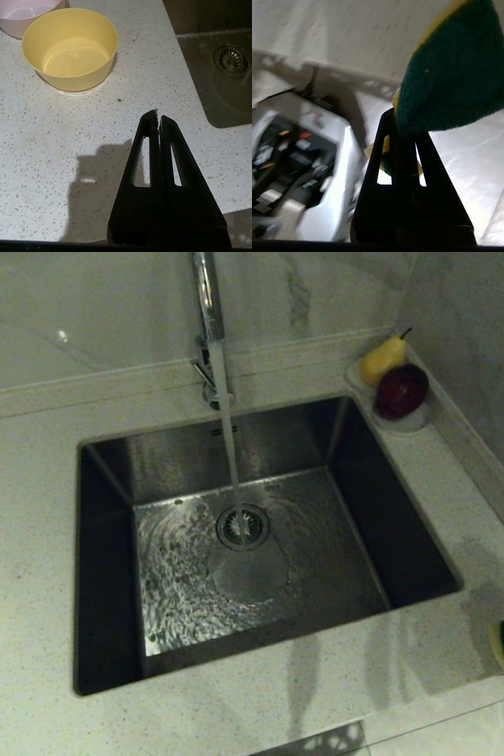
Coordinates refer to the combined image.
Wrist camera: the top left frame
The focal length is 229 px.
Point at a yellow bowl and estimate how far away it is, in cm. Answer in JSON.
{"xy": [71, 48], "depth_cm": 33.8}
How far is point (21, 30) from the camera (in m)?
0.322
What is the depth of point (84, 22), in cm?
32.9
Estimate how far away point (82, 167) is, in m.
0.265
